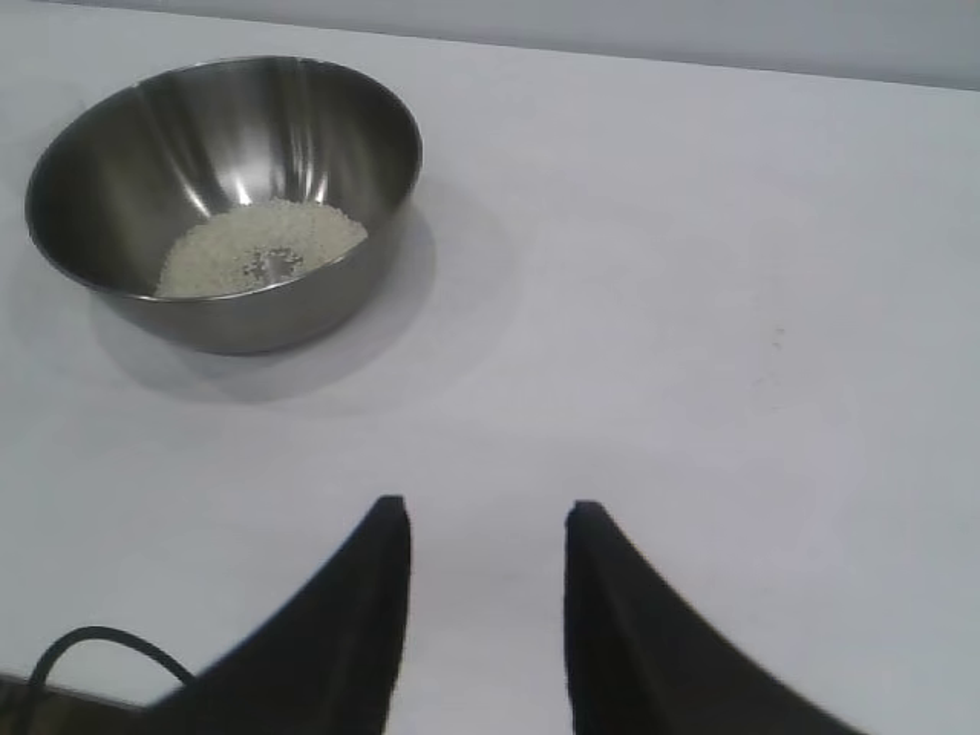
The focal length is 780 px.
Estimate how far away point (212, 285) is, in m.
0.464
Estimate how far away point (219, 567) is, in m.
0.355
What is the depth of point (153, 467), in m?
0.392
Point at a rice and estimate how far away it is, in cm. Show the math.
Pixel: (261, 248)
Edge pixels: (163, 266), (361, 226)
Apparent span = sqrt((361 - 163)^2 + (266 - 226)^2) = 202 px
Real span: about 12.0 cm
Distance = focal length * real span / apparent span = 780 * 12.0 / 202 = 46.3 cm
